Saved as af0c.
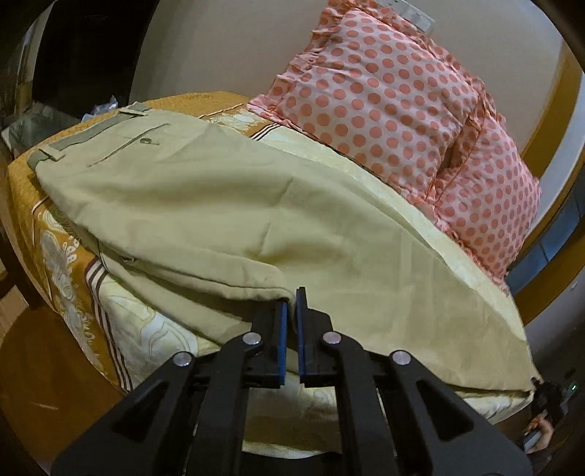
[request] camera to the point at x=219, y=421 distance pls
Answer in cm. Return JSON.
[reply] {"value_cm": 4.0}
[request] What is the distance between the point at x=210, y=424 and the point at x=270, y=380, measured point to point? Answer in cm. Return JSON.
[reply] {"value_cm": 2.7}
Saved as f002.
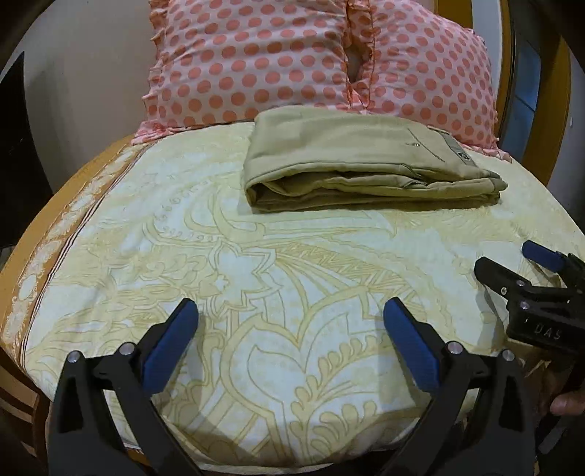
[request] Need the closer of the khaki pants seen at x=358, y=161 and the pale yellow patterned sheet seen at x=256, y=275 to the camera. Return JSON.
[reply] {"value": "pale yellow patterned sheet"}
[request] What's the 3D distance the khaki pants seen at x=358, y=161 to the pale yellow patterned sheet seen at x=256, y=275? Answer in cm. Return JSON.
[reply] {"value_cm": 11.6}
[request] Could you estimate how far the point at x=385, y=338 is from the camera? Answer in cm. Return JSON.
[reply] {"value_cm": 10.2}
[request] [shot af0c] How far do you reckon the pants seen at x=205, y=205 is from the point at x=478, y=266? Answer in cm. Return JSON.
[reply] {"value_cm": 67.7}
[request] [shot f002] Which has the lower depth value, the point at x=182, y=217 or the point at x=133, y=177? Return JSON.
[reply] {"value": "point at x=182, y=217"}
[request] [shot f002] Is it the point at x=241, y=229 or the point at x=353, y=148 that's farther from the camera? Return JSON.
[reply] {"value": "point at x=353, y=148"}
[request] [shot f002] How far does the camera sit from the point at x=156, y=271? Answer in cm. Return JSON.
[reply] {"value_cm": 13.1}
